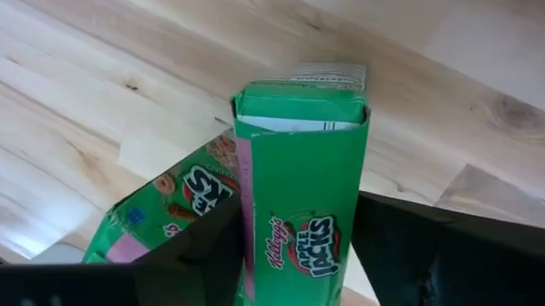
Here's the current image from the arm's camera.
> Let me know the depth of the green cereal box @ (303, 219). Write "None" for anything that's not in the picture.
Approx. 8.1 centimeters
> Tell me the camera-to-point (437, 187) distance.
Approx. 19.1 centimeters
